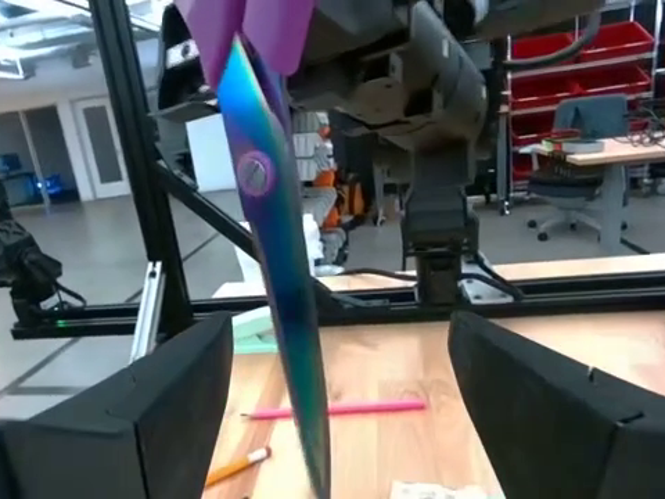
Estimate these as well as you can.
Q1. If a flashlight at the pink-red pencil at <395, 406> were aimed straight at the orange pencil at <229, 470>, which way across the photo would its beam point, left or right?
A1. left

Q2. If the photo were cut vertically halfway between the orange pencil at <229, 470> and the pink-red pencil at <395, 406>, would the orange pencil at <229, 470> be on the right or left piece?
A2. left

